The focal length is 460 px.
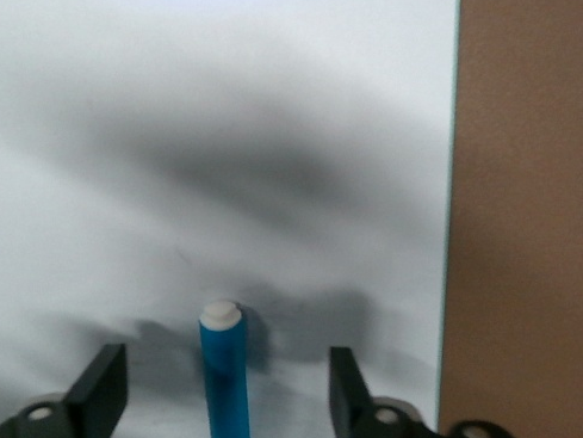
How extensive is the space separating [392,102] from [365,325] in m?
0.083

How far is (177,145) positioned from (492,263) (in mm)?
124

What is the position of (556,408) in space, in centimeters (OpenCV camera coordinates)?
(10.6, 7.6, 19.5)

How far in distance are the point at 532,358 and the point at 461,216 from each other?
0.218 feet

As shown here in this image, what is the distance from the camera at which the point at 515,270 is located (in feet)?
0.585

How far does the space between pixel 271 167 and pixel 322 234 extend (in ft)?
0.101

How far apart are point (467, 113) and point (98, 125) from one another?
5.07 inches

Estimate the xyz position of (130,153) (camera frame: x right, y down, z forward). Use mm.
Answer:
(-57, -23, 159)

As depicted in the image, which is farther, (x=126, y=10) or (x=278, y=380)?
(x=278, y=380)

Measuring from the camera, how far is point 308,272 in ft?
0.567

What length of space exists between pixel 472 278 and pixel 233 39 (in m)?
0.123

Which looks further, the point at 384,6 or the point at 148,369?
the point at 148,369

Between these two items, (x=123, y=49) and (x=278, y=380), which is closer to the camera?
(x=123, y=49)

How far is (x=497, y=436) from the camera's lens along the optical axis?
10.7 cm

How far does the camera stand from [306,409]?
0.188 m

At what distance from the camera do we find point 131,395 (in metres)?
0.183

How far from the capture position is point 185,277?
17.1 centimetres

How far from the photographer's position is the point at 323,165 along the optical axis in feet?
0.534

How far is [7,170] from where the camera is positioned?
158 mm

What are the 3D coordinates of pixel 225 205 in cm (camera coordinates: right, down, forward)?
(-2.4, -0.5, 16.5)

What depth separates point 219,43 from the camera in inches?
5.93
